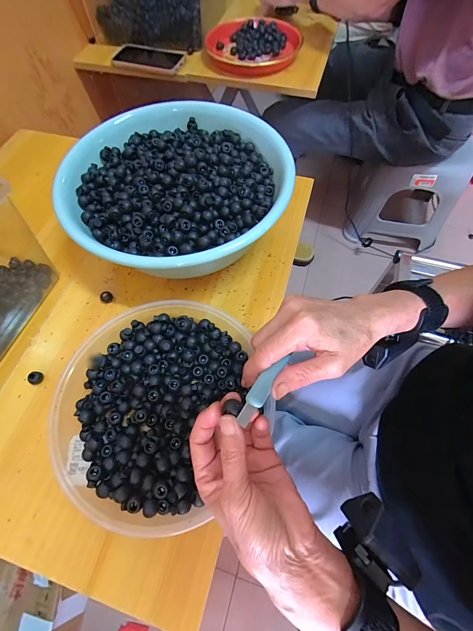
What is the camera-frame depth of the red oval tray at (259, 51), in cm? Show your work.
Opposite edges: (204, 47), (300, 47)
Actual span parallel to the image plane ≈ 22.1 cm
Apparent span = 300 − 204 = 96 px
Focal length ≈ 290 px
Distance = focal length × actual span / apparent span = 290 × 22.1 / 96 = 66.8 cm
